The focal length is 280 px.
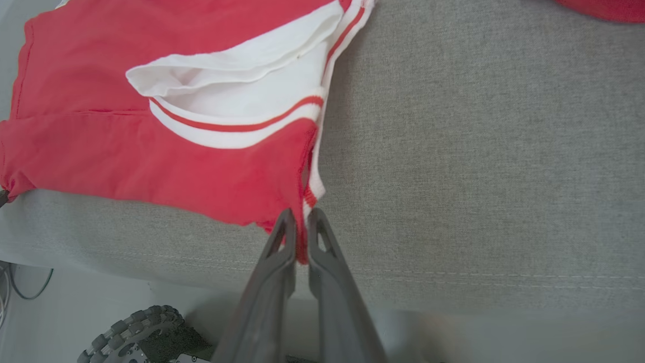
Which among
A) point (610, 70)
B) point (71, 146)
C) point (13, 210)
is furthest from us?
point (13, 210)

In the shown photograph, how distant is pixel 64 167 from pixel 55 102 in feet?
0.21

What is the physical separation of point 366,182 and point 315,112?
2.36 inches

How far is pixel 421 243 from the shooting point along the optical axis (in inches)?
6.38

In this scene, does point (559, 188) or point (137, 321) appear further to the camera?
point (137, 321)

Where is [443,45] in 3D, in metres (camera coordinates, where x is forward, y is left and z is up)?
(0.166, -0.072, 0.081)

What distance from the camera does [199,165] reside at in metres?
0.20

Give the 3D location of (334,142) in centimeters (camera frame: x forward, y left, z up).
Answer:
(17.6, -0.8, 2.5)

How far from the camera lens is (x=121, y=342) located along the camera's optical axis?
40.2 cm

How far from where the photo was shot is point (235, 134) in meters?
0.17

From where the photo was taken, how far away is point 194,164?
0.20 metres

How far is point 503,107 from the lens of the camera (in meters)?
0.15

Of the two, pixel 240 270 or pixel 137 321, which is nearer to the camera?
pixel 240 270

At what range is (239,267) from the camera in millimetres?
198

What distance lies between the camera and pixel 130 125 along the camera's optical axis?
8.54 inches

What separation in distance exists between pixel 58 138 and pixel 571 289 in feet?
1.32

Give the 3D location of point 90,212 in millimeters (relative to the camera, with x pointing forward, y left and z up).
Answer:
(241, 217, -29)

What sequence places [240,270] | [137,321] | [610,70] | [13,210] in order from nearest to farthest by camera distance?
[610,70]
[240,270]
[13,210]
[137,321]

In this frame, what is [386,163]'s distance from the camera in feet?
0.55

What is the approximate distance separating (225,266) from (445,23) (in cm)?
22.0

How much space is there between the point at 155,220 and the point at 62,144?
0.13m

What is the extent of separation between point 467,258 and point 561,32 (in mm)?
134
